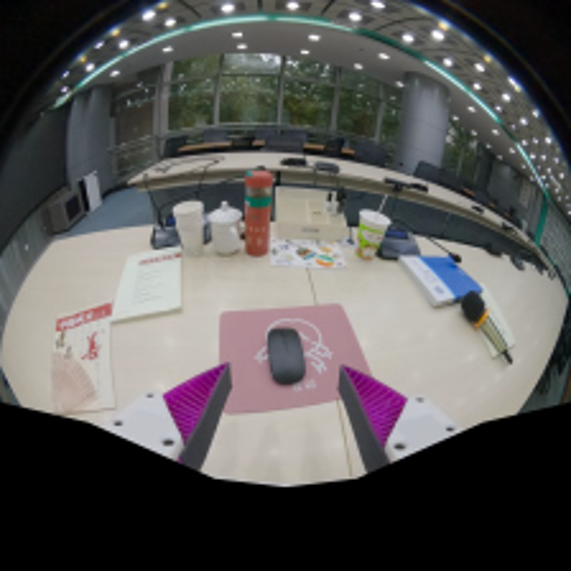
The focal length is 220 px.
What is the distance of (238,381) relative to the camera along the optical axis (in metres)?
0.333

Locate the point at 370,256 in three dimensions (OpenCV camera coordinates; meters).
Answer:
(0.246, -0.083, 0.611)

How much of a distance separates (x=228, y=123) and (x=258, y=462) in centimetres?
538.4

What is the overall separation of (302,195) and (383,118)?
18.639 feet

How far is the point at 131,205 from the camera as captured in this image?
8.779 feet

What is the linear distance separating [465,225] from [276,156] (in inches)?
123.70

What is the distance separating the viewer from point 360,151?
2838mm

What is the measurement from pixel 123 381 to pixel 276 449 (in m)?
0.288

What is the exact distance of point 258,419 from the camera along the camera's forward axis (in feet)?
0.948

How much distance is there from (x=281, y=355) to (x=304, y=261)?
0.313m

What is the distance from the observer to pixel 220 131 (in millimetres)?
3345

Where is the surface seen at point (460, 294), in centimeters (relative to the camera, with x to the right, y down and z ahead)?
(52.0, 2.9, 51.2)

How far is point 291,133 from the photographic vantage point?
403.7 centimetres

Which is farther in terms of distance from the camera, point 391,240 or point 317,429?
point 391,240

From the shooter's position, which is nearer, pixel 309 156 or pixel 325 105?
pixel 309 156

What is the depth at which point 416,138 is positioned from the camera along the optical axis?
2.790m

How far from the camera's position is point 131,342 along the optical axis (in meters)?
0.354

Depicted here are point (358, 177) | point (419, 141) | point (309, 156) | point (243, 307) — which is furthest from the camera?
point (419, 141)

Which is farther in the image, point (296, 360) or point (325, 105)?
point (325, 105)

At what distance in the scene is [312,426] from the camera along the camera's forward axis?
0.284 meters

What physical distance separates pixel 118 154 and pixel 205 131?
2.363 meters

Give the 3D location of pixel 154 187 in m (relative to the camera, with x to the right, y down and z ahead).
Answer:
(-1.071, -0.793, 1.453)

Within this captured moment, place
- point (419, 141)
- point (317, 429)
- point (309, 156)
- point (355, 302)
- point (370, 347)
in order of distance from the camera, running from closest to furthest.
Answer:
point (317, 429) → point (370, 347) → point (355, 302) → point (309, 156) → point (419, 141)
